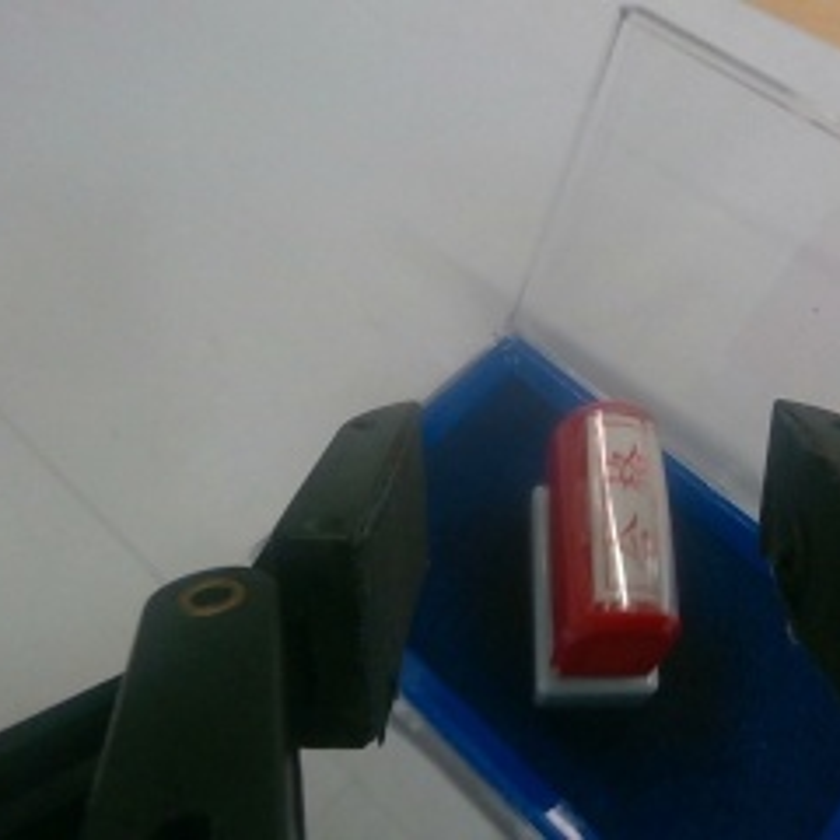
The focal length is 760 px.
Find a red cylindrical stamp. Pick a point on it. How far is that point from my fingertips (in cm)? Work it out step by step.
Where the fingertips would meet: pixel (587, 463), depth ≈ 11.2 cm
Red cylindrical stamp: pixel (614, 575), depth ≈ 12.9 cm
Forward = object depth − fingertip depth = 12.9 − 11.2 = 1.7 cm
Right of the fingertips ≈ 0.6 cm
Down from the fingertips ≈ 2.0 cm
Straight-line distance = √(forward² + right² + down²) = √(1.7² + 0.6² + 2.0²) = 2.7 cm
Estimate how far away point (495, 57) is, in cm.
28.5
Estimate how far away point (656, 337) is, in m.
0.223
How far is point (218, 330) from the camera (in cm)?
21.9
